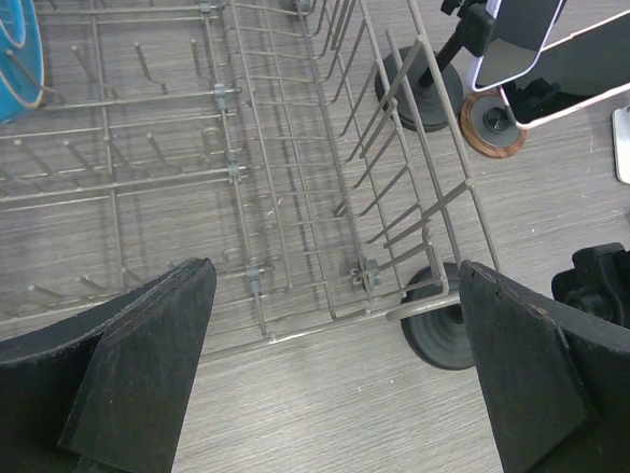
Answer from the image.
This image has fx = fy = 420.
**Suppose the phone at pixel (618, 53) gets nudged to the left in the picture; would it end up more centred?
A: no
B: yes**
B: yes

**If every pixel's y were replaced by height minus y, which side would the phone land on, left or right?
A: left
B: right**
B: right

